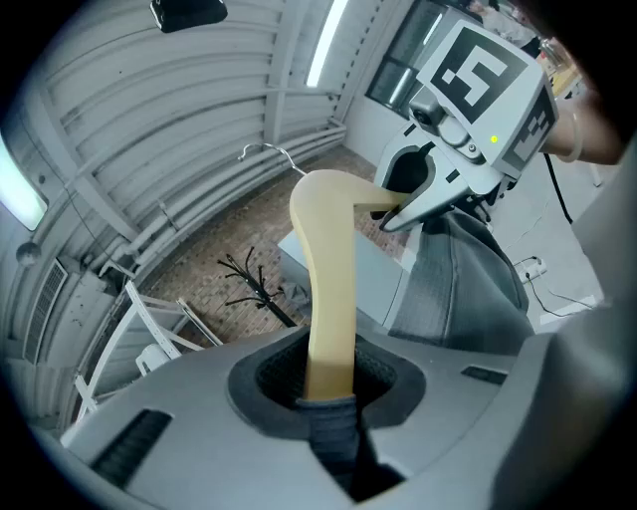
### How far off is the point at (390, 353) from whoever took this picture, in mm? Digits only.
65

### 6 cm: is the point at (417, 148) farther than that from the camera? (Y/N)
Y.

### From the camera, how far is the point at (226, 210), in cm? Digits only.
154.5

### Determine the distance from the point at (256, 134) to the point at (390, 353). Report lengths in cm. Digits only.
237.6

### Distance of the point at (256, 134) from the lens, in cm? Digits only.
158.0

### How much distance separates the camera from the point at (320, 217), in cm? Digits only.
10.2

